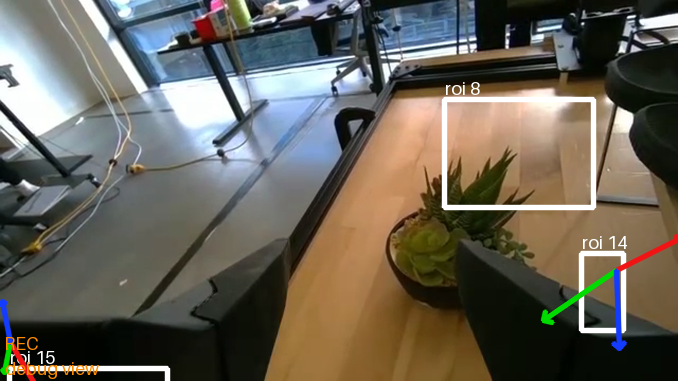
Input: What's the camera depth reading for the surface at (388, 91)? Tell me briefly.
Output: Estimated at 2.4 feet.
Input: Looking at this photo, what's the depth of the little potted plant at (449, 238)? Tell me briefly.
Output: Approximately 1.0 feet.
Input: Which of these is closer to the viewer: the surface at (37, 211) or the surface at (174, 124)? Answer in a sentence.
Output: That's the surface at (37, 211).
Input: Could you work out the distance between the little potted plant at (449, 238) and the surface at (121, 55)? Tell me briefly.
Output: Best guess: 17.0 feet.
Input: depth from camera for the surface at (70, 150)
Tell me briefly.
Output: Maybe 11.6 feet.
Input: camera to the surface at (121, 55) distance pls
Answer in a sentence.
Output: It's about 13.9 feet away.
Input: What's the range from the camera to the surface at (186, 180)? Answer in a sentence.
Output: That's 8.3 feet.
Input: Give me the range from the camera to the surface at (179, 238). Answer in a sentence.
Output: I'd say 6.6 feet.
